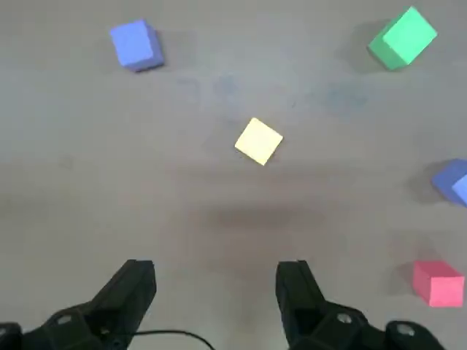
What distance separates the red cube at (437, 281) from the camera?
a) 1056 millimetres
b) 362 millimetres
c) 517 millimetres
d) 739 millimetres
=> c
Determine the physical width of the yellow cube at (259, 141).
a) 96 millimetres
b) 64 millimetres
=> b
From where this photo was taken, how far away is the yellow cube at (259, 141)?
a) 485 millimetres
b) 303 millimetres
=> a
